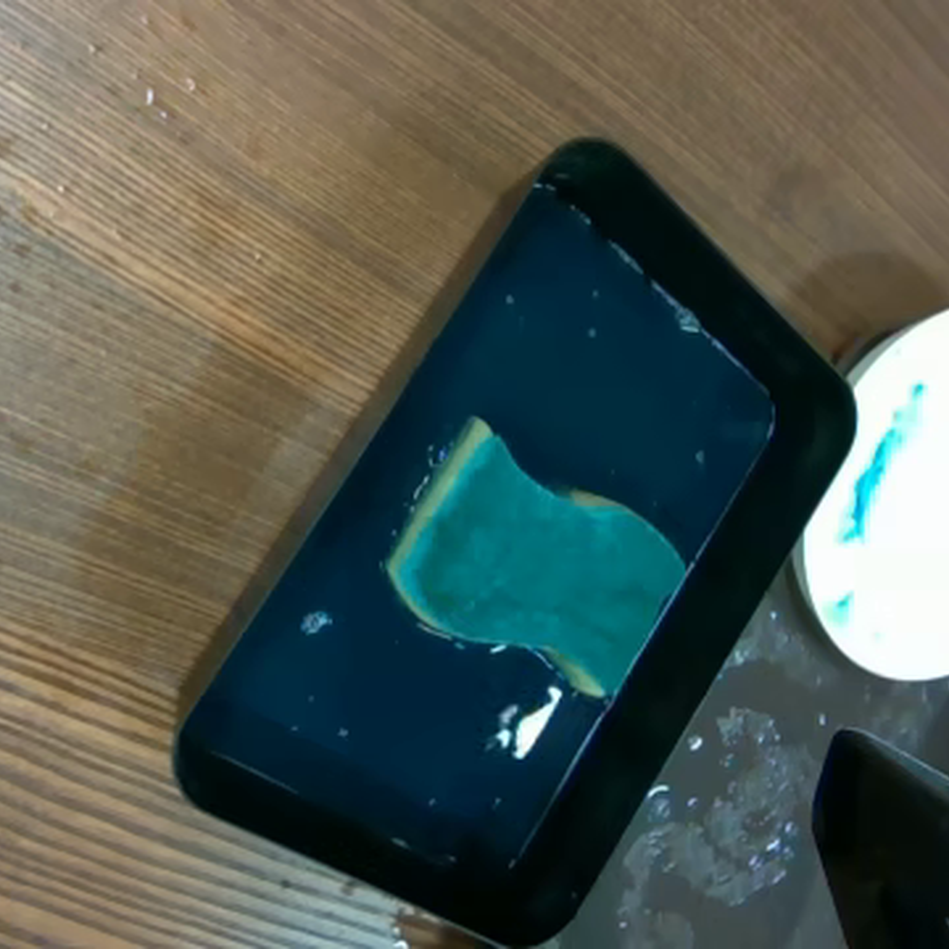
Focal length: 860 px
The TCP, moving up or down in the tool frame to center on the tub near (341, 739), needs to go 16.7 cm down.
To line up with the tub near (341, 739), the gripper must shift left.
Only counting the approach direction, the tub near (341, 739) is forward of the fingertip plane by 18.4 cm.
